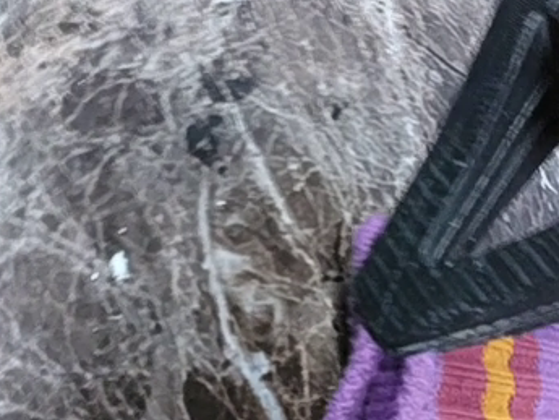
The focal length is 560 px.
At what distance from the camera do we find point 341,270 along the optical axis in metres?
0.123

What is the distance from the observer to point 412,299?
0.088 metres

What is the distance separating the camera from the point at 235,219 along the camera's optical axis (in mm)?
115

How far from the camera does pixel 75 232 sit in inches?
3.91

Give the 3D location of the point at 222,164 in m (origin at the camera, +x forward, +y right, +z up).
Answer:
(0.119, -0.012, 0.010)

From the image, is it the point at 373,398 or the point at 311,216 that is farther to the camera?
the point at 311,216

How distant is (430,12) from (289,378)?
130 millimetres

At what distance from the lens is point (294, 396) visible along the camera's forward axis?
0.107 meters

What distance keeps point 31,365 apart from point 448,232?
0.246ft

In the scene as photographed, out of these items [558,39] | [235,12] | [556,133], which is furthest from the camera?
[235,12]

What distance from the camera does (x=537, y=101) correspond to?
9.3 centimetres

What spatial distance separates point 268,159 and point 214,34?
34 millimetres

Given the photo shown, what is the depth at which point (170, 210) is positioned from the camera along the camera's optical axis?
109 millimetres

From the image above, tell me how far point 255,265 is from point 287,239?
0.010 metres

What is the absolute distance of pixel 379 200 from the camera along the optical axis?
0.135 metres

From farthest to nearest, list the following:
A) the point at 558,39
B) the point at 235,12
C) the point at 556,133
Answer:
1. the point at 235,12
2. the point at 556,133
3. the point at 558,39

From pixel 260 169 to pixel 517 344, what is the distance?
0.252 ft

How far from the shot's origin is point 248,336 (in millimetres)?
107

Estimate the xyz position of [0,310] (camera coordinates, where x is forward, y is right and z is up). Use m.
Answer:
(0.088, -0.049, -0.017)

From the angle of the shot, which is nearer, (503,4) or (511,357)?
(503,4)

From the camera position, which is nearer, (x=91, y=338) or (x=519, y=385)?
(x=91, y=338)

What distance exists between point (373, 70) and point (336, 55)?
1.2cm

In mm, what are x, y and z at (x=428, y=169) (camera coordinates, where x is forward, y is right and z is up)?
(93, 26, 7)
